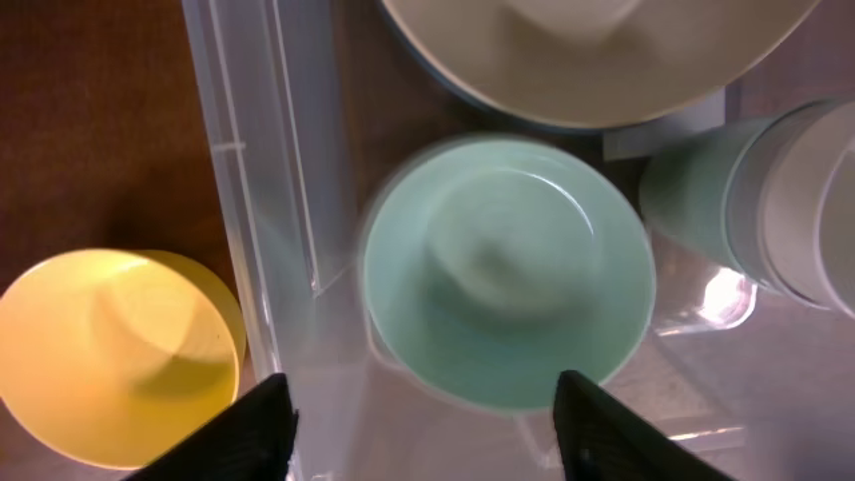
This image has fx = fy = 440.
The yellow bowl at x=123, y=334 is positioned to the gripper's left.
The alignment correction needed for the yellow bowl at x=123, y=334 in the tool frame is 18.2 centimeters left and 9.0 centimeters down.
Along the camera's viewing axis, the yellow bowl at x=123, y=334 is 25.6 centimeters out.
